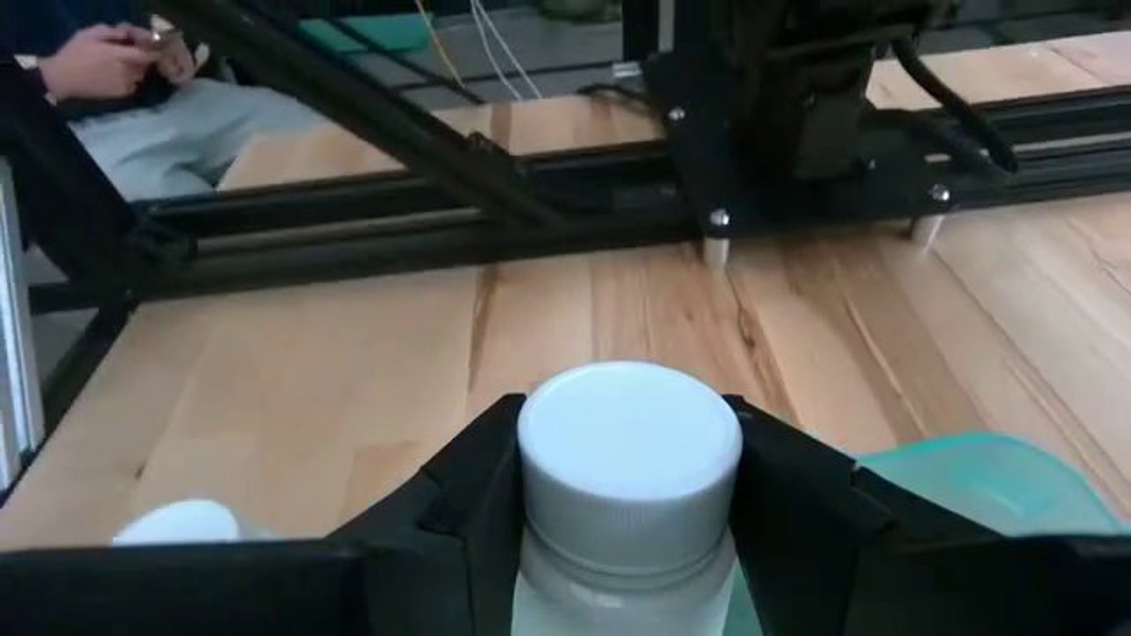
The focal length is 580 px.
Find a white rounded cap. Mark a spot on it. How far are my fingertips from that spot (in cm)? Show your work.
Where the fingertips would meet: at (633, 417), depth ≈ 10.9 cm
White rounded cap: at (630, 435), depth ≈ 8.7 cm
Ahead = object depth − fingertip depth = 8.7 − 10.9 = -2.2 cm
Right of the fingertips ≈ -0.3 cm
Down from the fingertips ≈ -0.1 cm
Total distance = √(ahead² + right² + down²) = √((-2.2)² + (-0.3)² + (-0.1)²) = 2.2 cm
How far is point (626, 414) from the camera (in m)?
0.09
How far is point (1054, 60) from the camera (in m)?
0.41
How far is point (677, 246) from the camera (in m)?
0.30
